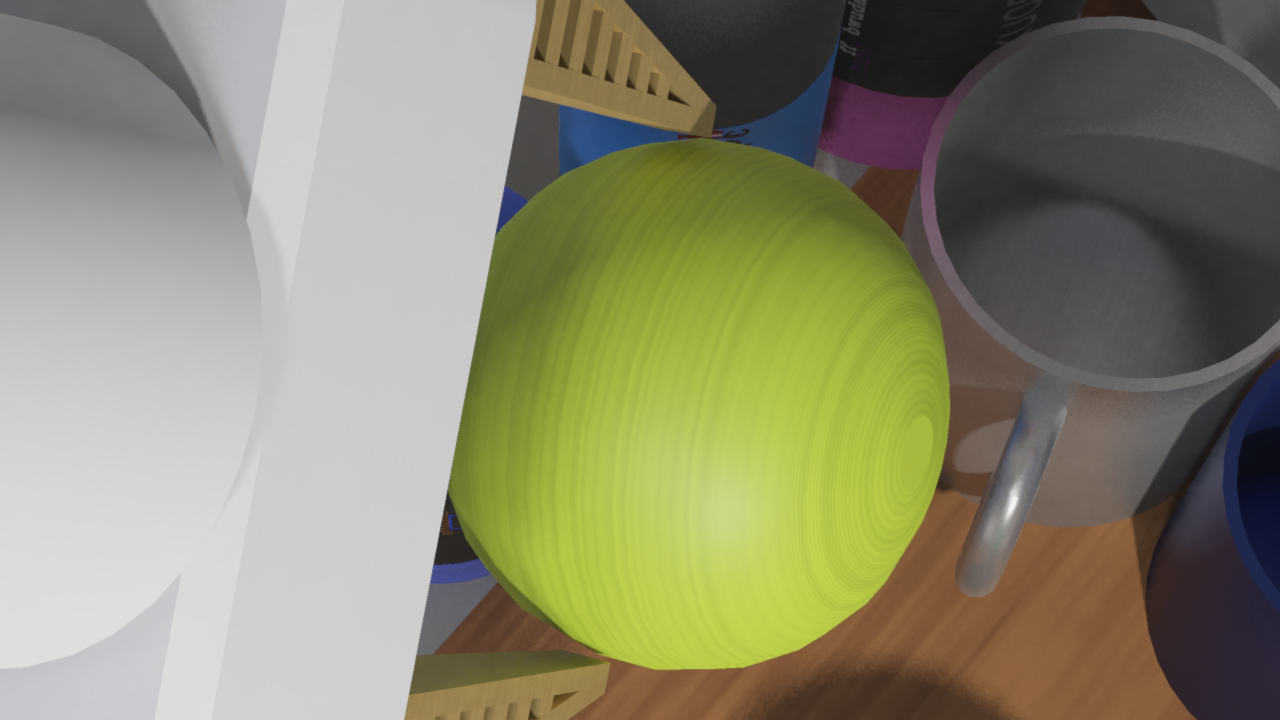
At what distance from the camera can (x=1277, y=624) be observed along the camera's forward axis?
0.610 meters

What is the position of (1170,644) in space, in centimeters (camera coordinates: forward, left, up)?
(67.5, -12.3, -6.6)

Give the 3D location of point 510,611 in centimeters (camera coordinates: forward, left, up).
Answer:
(68.9, 3.1, -5.9)

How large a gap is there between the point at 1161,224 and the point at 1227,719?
0.421ft

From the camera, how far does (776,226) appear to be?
1.328ft

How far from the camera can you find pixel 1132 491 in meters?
0.681

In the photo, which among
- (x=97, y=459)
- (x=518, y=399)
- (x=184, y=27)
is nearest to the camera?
(x=97, y=459)

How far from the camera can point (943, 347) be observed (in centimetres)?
42.7

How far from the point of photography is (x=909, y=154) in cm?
72.7

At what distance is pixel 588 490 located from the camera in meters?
0.398

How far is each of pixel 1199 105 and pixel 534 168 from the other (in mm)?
168

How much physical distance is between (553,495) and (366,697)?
0.280 ft

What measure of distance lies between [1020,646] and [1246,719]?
0.057 meters

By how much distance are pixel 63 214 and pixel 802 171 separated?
6.96 inches

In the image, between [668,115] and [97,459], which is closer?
[97,459]

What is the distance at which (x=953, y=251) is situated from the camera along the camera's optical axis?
0.722 meters

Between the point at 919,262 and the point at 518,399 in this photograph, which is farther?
the point at 919,262

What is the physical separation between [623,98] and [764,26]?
192 mm

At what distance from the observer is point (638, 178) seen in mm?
412

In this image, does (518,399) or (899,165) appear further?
(899,165)

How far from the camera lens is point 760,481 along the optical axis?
0.396 m

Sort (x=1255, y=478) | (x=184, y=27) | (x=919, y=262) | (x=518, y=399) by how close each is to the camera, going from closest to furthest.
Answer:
(x=184, y=27) → (x=518, y=399) → (x=919, y=262) → (x=1255, y=478)

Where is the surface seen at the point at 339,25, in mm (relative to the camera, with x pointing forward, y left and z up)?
(291, 30, 33)
